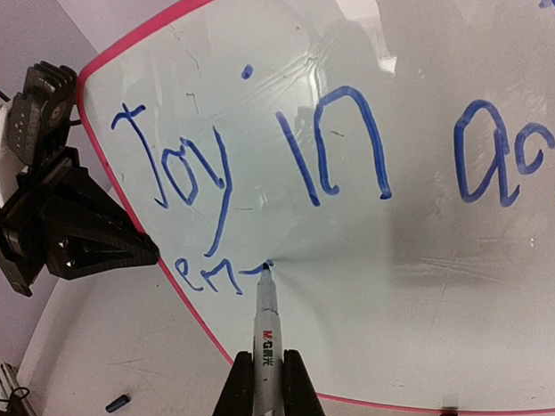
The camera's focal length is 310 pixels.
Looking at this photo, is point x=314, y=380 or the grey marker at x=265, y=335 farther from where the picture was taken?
point x=314, y=380
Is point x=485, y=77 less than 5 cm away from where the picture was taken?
no
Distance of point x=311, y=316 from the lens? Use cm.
16.5 cm
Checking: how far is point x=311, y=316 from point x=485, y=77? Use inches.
5.6 in
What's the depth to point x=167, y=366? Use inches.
12.9 in
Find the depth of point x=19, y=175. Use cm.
14.8 cm
